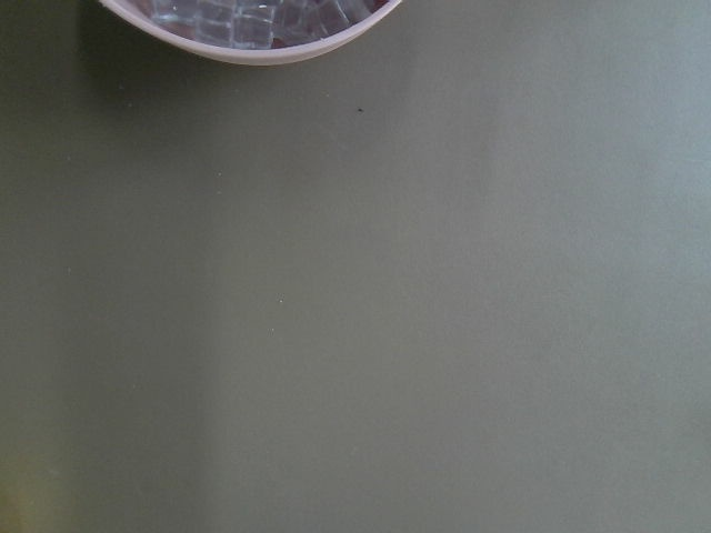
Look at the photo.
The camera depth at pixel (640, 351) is three hundred sixty-seven millimetres.
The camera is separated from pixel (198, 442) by three hundred thirty-nine millimetres.
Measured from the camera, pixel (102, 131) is three hundred sixteen millimetres away.
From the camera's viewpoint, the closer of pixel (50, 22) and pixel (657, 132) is pixel (50, 22).
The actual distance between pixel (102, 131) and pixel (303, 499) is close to two hundred seventy-three millimetres.
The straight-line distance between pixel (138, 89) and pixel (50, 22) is sixty-three millimetres.
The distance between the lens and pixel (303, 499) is three hundred fifty millimetres.
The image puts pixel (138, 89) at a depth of three hundred sixteen millimetres.
